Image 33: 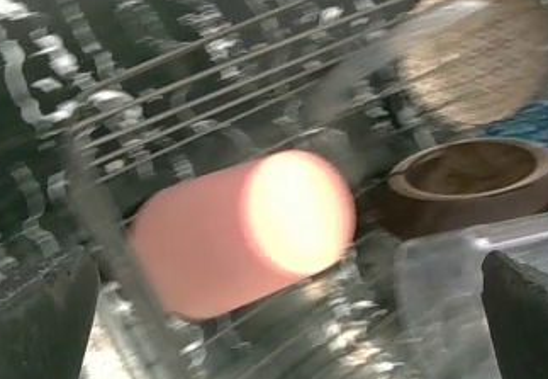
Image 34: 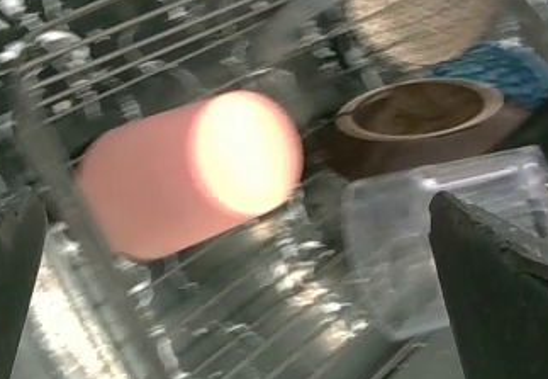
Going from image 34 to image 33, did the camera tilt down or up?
up
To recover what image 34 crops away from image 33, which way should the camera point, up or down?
up
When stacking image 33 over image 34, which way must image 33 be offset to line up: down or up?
up
